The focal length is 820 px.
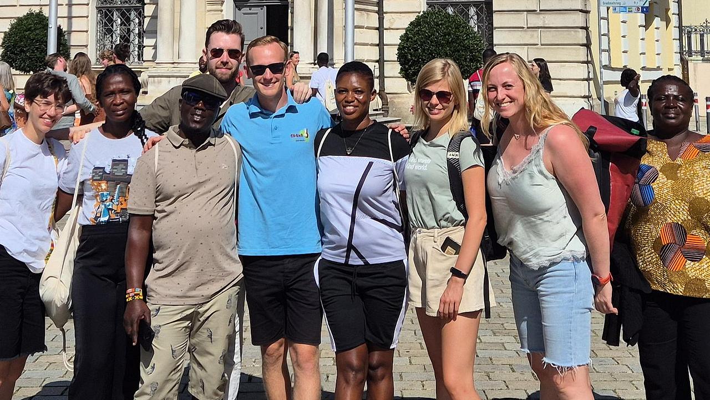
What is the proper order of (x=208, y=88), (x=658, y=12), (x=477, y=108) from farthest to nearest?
1. (x=658, y=12)
2. (x=477, y=108)
3. (x=208, y=88)

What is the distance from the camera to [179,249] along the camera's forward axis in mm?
4254

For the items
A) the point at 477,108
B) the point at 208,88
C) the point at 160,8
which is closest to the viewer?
the point at 208,88

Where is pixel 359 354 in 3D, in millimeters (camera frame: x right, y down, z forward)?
(22, 830, 4422)

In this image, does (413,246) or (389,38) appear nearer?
(413,246)

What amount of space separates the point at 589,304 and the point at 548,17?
1918cm

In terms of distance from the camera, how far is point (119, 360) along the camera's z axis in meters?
4.53

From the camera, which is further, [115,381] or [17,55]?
[17,55]

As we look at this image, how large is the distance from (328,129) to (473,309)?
1282mm

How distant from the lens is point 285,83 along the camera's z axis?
4.85 meters

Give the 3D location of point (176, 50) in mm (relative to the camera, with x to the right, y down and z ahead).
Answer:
(-4709, -3940, 21781)

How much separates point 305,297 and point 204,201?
79cm

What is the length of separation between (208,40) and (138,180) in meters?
1.28

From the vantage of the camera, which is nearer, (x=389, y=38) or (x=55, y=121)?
(x=55, y=121)

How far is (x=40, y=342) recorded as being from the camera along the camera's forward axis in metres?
4.69

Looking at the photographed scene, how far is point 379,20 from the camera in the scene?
74.1 feet

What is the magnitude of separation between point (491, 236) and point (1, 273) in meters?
2.67

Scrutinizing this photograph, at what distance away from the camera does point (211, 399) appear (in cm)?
446

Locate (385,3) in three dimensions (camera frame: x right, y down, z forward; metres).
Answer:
(0.83, -5.37, 22.56)

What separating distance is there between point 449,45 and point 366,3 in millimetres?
3819

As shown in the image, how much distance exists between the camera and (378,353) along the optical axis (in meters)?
4.48

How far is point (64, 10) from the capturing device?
79.3 feet

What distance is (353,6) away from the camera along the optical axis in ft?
52.3
